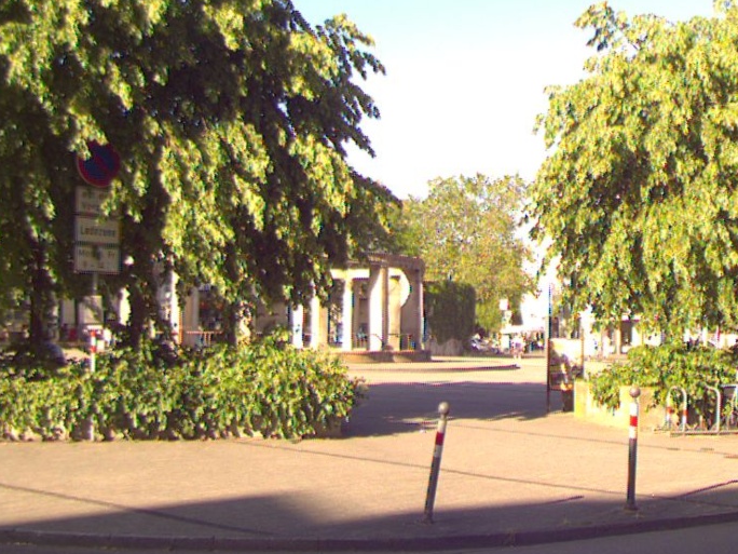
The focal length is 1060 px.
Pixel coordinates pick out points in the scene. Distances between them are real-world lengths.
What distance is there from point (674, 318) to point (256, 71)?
7.31 meters

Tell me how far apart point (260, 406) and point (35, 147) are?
13.7 ft

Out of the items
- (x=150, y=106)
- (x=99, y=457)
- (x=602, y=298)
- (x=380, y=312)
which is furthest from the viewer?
(x=380, y=312)

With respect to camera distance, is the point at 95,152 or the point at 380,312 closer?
the point at 95,152

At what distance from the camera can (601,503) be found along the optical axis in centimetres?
929

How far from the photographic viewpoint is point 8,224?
14175 millimetres

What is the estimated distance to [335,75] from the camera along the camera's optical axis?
15.3 metres

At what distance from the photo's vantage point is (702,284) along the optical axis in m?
15.9

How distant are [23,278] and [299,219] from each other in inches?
143

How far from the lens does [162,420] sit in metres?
14.2

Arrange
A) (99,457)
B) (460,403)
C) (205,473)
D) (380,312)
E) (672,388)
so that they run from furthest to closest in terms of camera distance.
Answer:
(380,312), (460,403), (672,388), (99,457), (205,473)

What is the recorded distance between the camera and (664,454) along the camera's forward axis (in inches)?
483

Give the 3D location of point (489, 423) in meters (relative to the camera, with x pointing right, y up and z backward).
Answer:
(1.76, -2.05, -15.25)

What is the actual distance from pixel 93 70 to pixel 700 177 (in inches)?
331

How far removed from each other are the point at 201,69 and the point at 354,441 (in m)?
4.94

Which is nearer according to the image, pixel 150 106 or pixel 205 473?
pixel 205 473

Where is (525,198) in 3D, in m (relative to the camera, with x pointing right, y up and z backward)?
(2.63, 1.25, -17.55)

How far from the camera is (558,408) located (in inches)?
692

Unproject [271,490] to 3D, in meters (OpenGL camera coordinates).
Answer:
(-0.87, -1.87, -9.76)

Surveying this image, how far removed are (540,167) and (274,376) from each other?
5726 millimetres

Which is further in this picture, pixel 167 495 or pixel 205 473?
pixel 205 473

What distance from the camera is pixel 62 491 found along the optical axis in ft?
31.3

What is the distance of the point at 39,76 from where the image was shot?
43.1 feet
